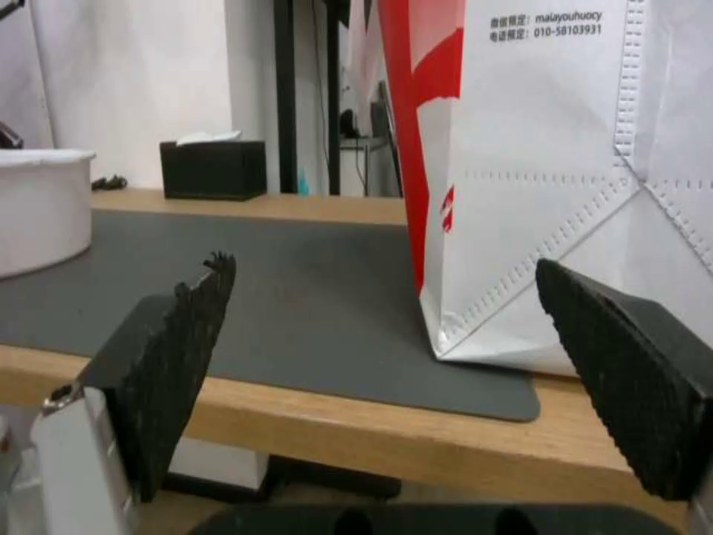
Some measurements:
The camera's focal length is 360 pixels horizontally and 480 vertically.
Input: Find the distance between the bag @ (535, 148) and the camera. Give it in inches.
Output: 8.8in.
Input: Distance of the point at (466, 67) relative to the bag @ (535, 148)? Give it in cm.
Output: 5.8cm.
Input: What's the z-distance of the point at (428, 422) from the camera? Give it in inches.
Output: 9.1in.
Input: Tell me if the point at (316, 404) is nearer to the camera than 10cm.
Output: Nope.
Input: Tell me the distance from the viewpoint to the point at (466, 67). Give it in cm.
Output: 23.2cm.
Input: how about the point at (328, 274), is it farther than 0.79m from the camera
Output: Nope.
